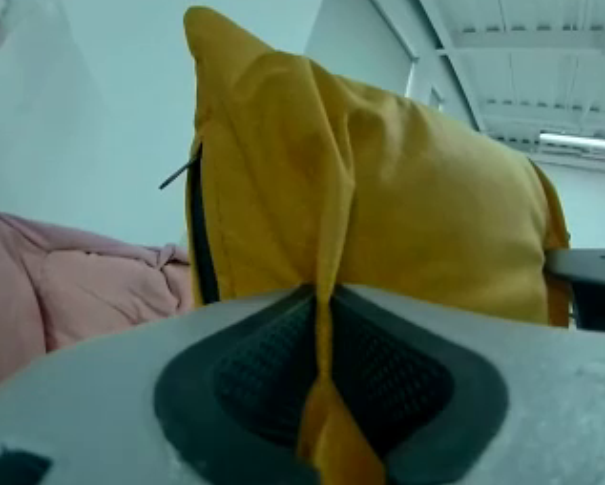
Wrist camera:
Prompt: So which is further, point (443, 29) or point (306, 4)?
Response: That would be point (443, 29).

